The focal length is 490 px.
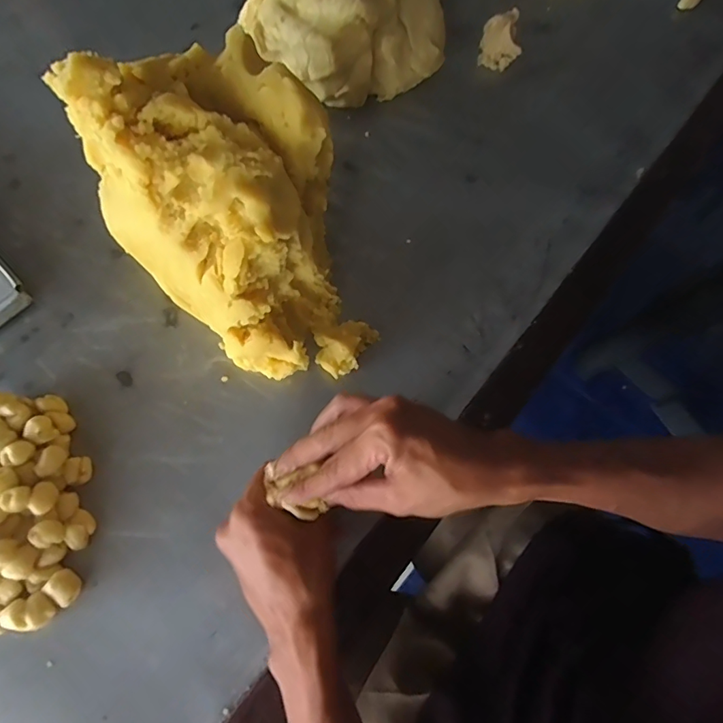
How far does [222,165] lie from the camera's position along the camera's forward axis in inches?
12.78

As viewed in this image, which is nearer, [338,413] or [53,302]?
[338,413]

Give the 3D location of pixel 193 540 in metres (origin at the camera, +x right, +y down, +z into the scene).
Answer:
(-0.133, 0.142, 0.385)

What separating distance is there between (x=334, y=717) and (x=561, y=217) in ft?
1.542

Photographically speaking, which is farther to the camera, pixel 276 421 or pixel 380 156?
pixel 380 156

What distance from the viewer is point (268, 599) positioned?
31.7 cm

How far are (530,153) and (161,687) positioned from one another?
586 mm

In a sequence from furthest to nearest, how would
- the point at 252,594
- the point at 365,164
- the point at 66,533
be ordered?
the point at 365,164 > the point at 66,533 > the point at 252,594

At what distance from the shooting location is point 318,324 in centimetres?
44.2

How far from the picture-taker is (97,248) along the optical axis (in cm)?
46.0

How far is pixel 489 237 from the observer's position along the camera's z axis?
0.484 meters

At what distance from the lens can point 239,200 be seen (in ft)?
1.095

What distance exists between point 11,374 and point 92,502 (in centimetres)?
13.8

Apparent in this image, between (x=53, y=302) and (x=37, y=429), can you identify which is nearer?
(x=37, y=429)

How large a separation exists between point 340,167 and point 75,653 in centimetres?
48.0

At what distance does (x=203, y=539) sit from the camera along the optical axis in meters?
0.386

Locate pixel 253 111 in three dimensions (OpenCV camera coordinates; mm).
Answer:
(-80, -185, 352)

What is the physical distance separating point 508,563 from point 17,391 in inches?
18.85

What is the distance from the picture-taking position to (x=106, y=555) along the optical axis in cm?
37.7

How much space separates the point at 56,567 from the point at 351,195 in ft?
1.353

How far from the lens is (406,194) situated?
1.610 ft

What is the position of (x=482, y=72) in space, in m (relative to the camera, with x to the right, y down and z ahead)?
(0.140, -0.336, 0.559)

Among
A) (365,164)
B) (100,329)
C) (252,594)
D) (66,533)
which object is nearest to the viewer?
(252,594)
